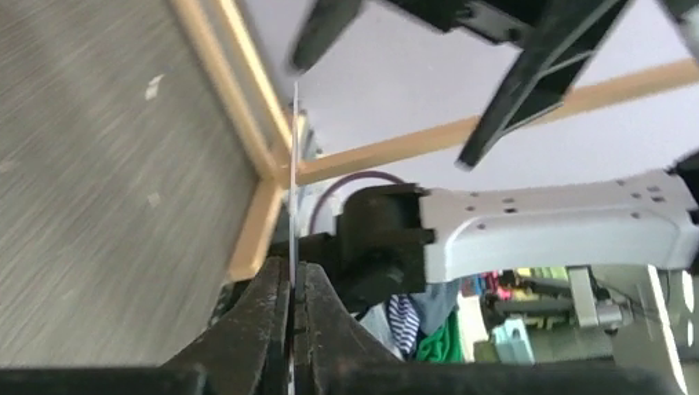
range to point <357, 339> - 3.6 in
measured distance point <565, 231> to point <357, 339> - 15.4 in
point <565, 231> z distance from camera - 17.7 in
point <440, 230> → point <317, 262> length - 4.0 in
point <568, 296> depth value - 43.4 in
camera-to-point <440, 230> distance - 18.0 in
